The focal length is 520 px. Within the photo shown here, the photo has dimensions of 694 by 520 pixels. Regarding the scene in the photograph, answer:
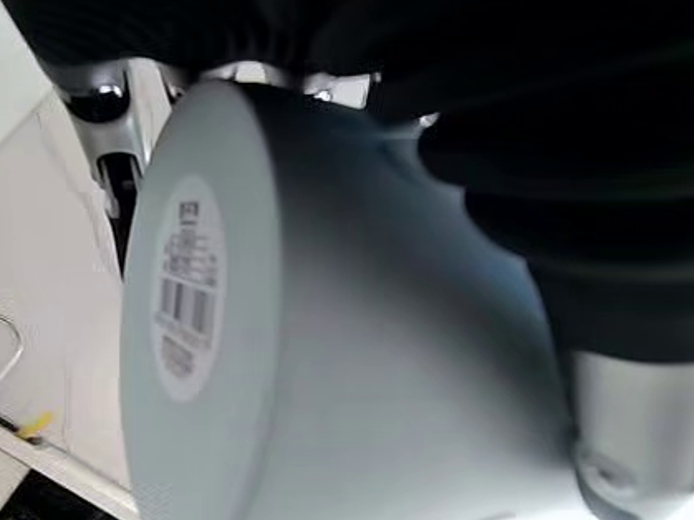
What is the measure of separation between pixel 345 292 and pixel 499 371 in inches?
1.24

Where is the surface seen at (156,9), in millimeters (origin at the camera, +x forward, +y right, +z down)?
(78, -28, -36)

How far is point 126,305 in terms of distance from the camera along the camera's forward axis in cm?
11.2

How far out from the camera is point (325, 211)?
76 mm

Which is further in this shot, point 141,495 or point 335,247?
point 141,495

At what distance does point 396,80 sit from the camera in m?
0.07

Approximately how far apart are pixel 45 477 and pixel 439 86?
1710 millimetres

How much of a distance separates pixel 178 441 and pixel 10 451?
5.410 feet

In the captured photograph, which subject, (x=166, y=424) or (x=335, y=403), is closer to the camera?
(x=335, y=403)

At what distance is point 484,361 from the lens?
0.09 m

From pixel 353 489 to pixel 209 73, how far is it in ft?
0.24

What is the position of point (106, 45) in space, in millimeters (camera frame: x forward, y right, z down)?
(84, -39, -34)

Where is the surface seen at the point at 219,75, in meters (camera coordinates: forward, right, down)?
(0.092, -0.022, -0.032)

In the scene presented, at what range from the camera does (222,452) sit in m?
0.07

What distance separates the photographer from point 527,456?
9.2 cm

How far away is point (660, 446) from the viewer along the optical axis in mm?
82

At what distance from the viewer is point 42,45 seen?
86 mm

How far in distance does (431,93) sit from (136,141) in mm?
85

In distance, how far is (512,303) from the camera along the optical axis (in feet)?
0.29
